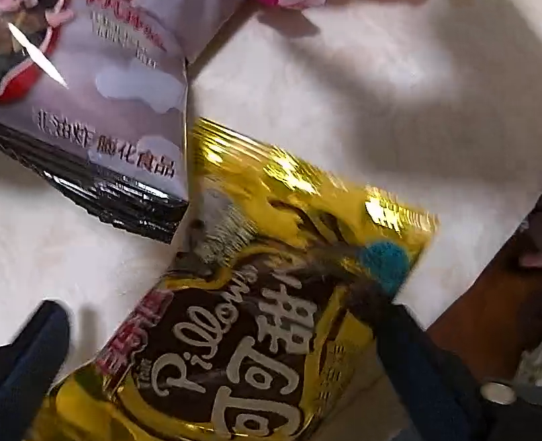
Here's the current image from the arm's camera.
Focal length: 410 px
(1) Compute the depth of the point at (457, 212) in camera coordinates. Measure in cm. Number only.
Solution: 15.0
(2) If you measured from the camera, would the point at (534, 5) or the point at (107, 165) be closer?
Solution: point at (107, 165)
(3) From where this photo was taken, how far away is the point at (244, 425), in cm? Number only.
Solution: 8.5
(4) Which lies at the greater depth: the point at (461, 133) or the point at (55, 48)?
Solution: point at (461, 133)
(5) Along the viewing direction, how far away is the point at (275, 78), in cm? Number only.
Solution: 15.0
